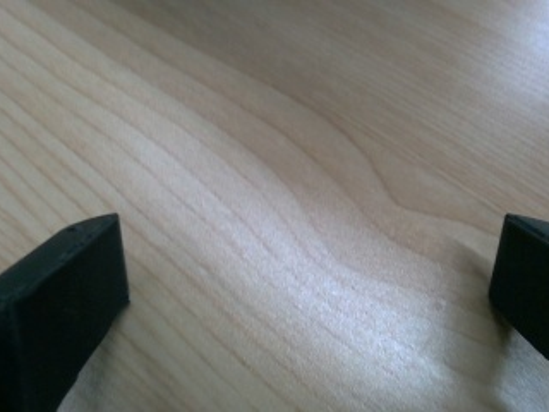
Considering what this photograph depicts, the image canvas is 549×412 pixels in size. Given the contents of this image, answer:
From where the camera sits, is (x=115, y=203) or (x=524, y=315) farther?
(x=115, y=203)

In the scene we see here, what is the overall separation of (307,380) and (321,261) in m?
0.030

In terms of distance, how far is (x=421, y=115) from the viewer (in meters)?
0.125

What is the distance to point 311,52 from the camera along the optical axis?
13.7cm

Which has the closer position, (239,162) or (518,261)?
(518,261)

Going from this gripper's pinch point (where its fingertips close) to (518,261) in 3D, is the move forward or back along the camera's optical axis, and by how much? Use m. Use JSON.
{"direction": "back", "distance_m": 0.035}

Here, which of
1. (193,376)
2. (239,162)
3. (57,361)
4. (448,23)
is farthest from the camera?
(448,23)

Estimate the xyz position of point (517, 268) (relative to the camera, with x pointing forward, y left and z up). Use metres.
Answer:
(0.078, -0.051, -0.013)

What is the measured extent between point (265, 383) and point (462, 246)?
6.6 cm

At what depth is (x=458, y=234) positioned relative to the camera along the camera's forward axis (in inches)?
4.22

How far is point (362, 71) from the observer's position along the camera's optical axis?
0.133 meters

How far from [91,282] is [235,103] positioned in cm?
7.8

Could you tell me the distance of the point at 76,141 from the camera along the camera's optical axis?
12.1 centimetres

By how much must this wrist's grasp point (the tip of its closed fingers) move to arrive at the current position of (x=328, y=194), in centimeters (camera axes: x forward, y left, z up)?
(0.0, -0.8, 1.0)

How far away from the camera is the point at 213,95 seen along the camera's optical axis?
0.128m

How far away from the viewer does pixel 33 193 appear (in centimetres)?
11.3

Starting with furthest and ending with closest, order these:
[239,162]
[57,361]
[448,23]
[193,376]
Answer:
[448,23] > [239,162] > [193,376] > [57,361]

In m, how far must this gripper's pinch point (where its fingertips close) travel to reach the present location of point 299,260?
0.012

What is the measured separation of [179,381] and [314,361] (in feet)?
0.112

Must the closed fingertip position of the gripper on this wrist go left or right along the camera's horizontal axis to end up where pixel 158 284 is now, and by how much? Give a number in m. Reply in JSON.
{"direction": "left", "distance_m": 0.040}

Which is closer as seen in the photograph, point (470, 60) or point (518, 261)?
point (518, 261)

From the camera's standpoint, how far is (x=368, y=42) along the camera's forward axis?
0.139 m

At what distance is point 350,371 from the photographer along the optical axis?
93 mm

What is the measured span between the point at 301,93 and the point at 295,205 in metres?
0.042

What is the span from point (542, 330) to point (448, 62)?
0.325ft

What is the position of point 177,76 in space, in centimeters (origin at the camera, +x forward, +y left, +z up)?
(13.2, 3.4, 4.6)

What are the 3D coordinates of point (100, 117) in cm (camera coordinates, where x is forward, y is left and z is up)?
(12.4, 5.8, 3.0)
